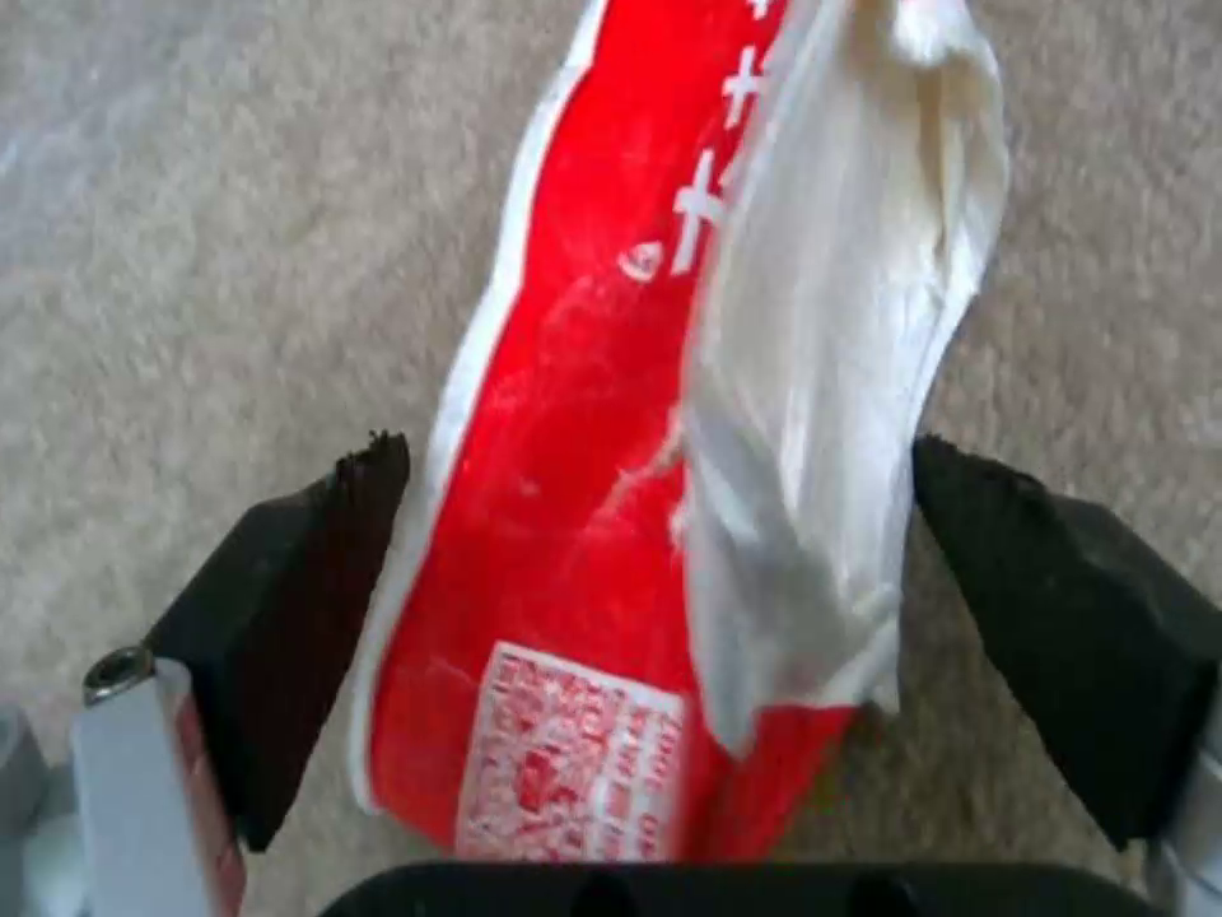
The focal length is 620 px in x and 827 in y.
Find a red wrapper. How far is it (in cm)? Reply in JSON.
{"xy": [573, 510], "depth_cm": 10.1}
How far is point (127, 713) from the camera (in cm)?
6.5
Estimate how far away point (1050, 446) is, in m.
0.112
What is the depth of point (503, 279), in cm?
11.7
